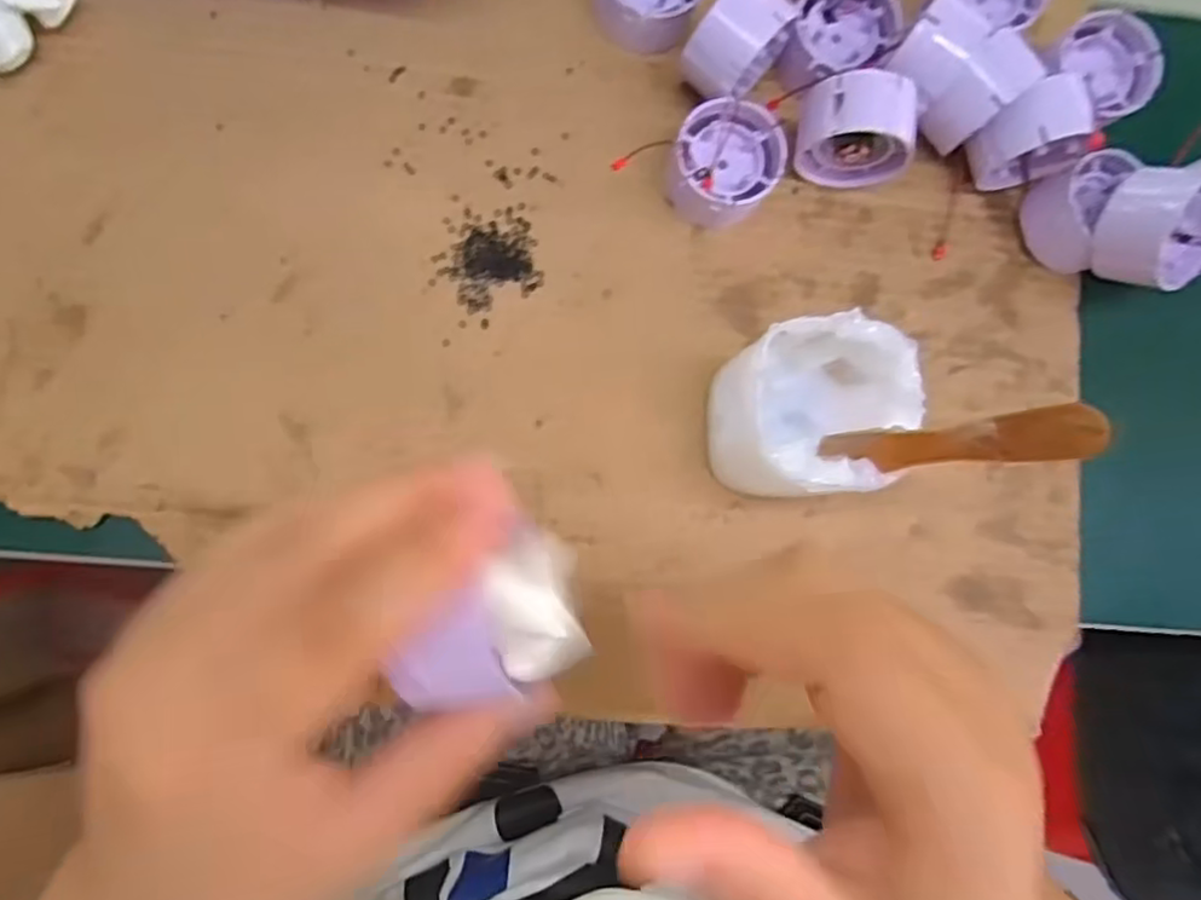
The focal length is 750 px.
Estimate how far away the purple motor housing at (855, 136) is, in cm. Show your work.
Endpoints: (796, 127), (918, 127)
Physical span: about 5.2 cm
Span in the image = 918 - 796 = 122 px
Depth = focal length * physical span / span in the image = 750 * 5.2 / 122 = 32.0 cm
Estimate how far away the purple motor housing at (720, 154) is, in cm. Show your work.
Endpoints: (725, 97), (725, 226)
Physical span: about 5.6 cm
Span in the image = 226 - 97 = 129 px
Depth = focal length * physical span / span in the image = 750 * 5.6 / 129 = 32.6 cm
